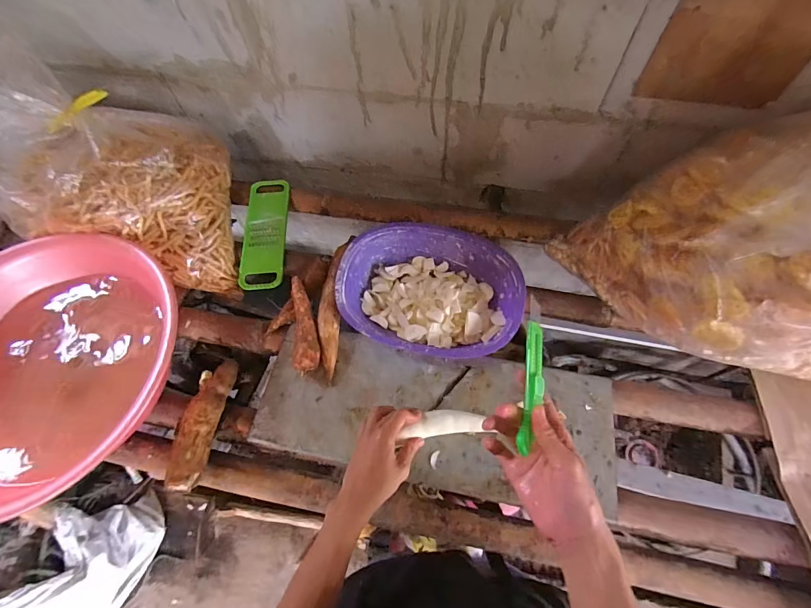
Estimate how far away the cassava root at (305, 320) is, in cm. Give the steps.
Opposite edges: (300, 280), (302, 373)
Real size parallel to the image plane ~ 15.6 cm
Apparent size = sqrt((302 - 300)**2 + (373 - 280)**2) = 93 px
Focal length ~ 390 px
Depth = focal length * real size / apparent size = 390 * 15.6 / 93 = 65.4 cm
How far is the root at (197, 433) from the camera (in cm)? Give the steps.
Opposite edges: (224, 361), (177, 491)
Real size parallel to the image plane ~ 20.4 cm
Apparent size = sqrt((224 - 177)**2 + (491 - 361)**2) = 138 px
Depth = focal length * real size / apparent size = 390 * 20.4 / 138 = 57.7 cm
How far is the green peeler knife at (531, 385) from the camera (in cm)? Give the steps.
Opposite edges: (536, 300), (521, 456)
Real size parallel to the image plane ~ 17.0 cm
Apparent size = sqrt((536 - 521)**2 + (456 - 300)**2) = 157 px
Depth = focal length * real size / apparent size = 390 * 17.0 / 157 = 42.2 cm
